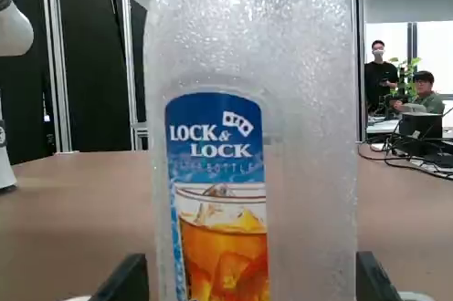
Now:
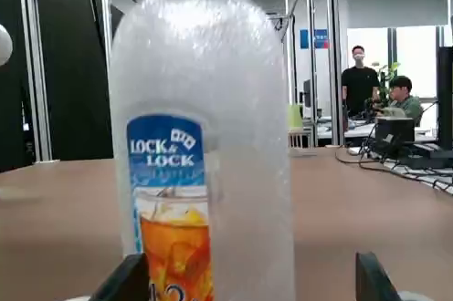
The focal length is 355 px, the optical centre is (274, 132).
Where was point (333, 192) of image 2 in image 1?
[361, 189]
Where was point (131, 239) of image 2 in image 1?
[167, 245]
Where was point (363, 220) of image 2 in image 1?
[398, 220]
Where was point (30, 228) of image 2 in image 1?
[50, 220]
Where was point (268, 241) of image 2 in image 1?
[334, 251]
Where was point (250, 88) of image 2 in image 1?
[319, 62]
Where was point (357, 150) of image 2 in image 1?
[380, 146]
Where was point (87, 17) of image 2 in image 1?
[106, 9]
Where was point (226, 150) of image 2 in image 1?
[289, 139]
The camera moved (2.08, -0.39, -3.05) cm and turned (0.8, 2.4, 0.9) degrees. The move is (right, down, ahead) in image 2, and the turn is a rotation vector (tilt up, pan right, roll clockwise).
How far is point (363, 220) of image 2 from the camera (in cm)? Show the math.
Match in image 1: (398, 220)
Lens distortion: small
Without the rotation = (398, 220) rotated by (-0.8, -2.4, -0.9) degrees = (383, 222)
Shift in x = 383 - 363 = 20 px
Pixels from centre = 383 - 274 = 109 px
Depth = (focal length * move right - pixels from centre * move ahead) / shift = (355 * 2.08 - 109 * (-3.05)) / 20 = (738.4 - (-332.45)) / 20 = 1070.85 / 20 = 53.5 cm
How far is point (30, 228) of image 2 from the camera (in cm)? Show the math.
Match in image 1: (50, 220)
Lens distortion: small
Without the rotation = (50, 220) rotated by (-0.8, -2.4, -0.9) degrees = (29, 232)
Shift in y = 232 - 228 = 4 px, too small to triangulate
Estimated depth ~ 54.1 cm
